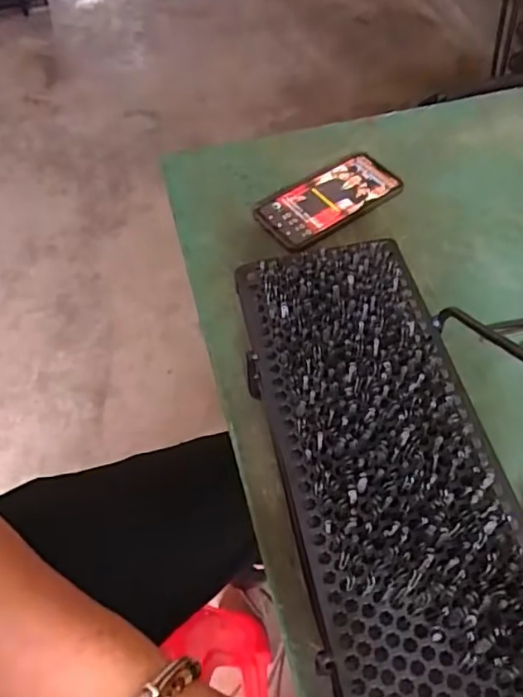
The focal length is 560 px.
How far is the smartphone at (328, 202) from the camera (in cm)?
61.8
